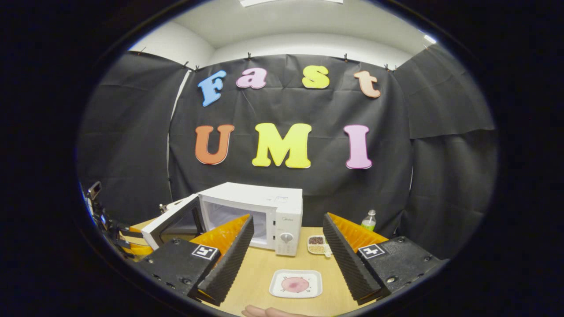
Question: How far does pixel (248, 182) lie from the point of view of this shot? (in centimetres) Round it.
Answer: 86 centimetres

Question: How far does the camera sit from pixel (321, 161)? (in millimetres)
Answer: 817 millimetres

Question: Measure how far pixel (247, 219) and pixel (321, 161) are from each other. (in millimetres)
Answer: 737 millimetres

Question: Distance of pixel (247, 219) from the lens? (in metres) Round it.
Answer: 0.14 metres

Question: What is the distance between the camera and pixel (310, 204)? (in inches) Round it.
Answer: 32 inches

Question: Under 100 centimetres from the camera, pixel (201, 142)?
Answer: Yes

